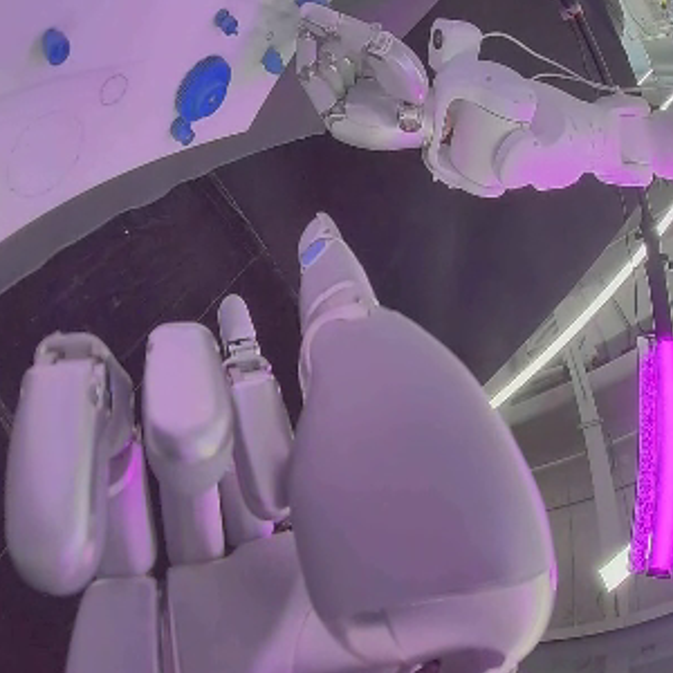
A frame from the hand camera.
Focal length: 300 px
need distance the surface at (158, 70) to the surface at (140, 310)
(in cm) Roughly is fine. Number only.
63
Which lies at the greater depth: the surface at (140, 310) or the surface at (579, 496)?
surface at (579, 496)
what's the real distance the surface at (72, 171) to the surface at (579, 496)
(in cm) Roughly is fine. Number only.
324
